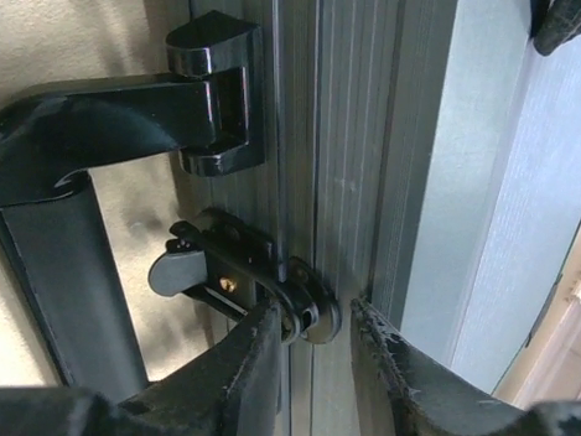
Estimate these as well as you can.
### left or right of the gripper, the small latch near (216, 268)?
left

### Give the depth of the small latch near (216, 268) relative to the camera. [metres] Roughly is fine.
0.17

